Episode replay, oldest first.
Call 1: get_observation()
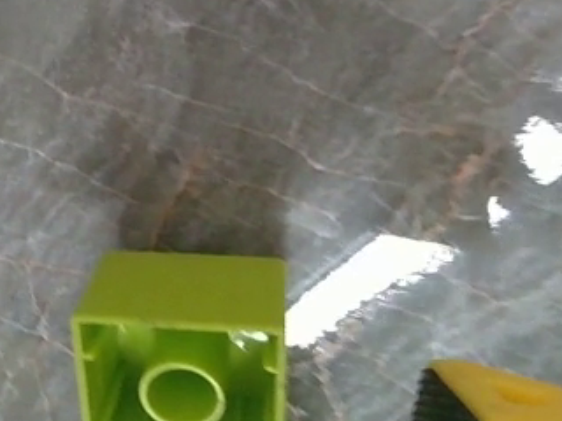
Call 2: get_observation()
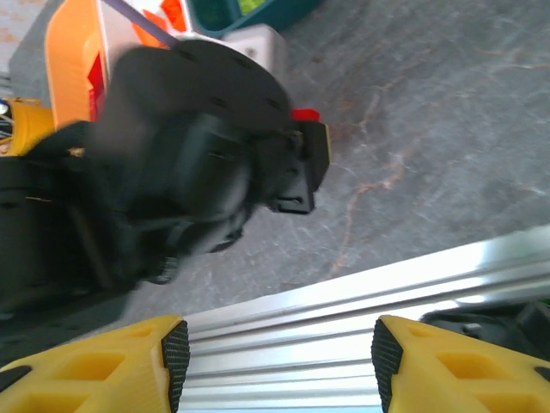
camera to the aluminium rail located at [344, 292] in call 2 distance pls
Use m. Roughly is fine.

0.35 metres

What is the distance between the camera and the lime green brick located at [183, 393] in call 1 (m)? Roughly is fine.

0.11 metres

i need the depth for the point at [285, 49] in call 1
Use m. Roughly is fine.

0.10 metres

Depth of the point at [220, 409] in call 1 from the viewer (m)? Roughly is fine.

0.11 metres

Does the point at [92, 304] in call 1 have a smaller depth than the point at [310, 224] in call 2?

Yes

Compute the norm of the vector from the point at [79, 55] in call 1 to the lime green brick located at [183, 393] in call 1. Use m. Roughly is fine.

0.06 metres

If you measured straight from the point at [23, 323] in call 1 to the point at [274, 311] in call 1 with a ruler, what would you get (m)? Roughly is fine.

0.06 metres

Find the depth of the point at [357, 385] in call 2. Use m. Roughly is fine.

0.35 metres

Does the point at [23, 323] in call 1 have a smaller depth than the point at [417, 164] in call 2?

Yes

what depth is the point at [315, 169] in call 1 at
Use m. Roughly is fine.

0.11 metres

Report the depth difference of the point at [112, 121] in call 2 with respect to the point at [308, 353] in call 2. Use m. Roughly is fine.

-0.26 metres

